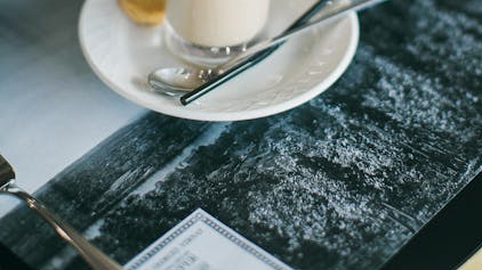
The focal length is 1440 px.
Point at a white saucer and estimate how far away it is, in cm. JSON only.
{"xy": [243, 91], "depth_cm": 72.2}
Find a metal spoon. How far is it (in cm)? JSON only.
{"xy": [225, 72], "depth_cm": 71.9}
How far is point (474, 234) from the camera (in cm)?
66.5
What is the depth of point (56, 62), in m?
0.747
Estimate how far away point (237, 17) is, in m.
0.746
